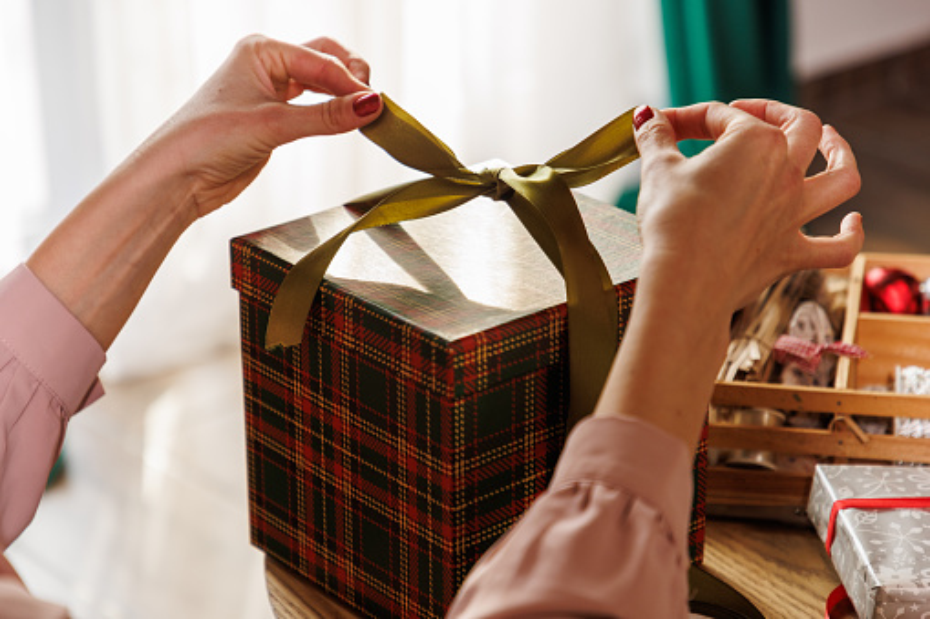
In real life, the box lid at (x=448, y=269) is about 0.9 ft long.
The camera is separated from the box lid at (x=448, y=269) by 4.2 ft.
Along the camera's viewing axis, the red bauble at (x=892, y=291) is 5.3 ft out.
